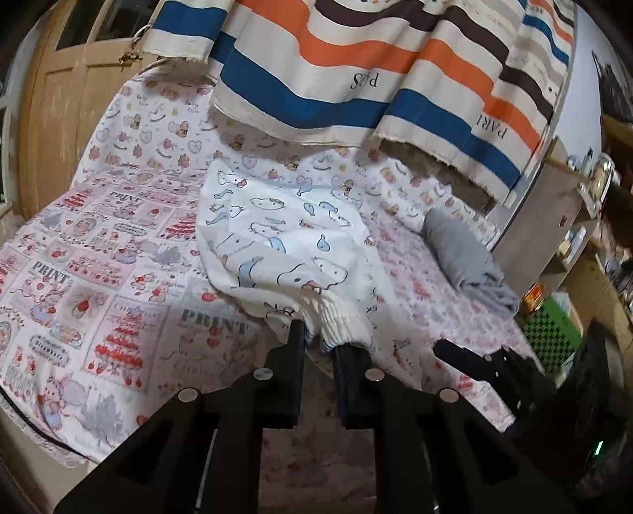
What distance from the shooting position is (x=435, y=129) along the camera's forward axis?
41.9 cm

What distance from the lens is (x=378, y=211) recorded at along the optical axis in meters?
0.580

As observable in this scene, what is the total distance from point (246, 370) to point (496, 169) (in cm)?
68.0

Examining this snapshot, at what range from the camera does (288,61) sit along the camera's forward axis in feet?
0.994

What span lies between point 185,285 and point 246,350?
0.255ft

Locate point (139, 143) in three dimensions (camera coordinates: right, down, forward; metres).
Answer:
(-0.397, -0.259, 0.405)

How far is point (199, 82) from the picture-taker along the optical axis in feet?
1.223

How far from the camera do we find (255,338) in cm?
17.7

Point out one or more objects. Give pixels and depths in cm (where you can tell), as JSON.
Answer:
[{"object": "folded grey garment", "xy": [472, 261], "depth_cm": 44.1}, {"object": "patterned bed sheet", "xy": [96, 257]}, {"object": "striped curtain", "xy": [356, 69], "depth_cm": 31.9}, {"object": "ribbed white waistband", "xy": [344, 321], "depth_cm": 11.0}, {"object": "wooden door", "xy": [60, 97]}]

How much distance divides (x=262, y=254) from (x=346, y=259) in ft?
0.460

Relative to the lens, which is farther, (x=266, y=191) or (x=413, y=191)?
(x=413, y=191)

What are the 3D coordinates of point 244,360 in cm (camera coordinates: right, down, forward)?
(-5.1, 7.3, 15.7)

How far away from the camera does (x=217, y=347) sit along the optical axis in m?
0.155

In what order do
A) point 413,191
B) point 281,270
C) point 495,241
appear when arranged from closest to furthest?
point 281,270, point 413,191, point 495,241

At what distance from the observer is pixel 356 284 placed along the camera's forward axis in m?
0.254

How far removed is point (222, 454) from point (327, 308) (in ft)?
0.273

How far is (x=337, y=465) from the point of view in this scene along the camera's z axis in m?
0.121

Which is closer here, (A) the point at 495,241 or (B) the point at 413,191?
(B) the point at 413,191
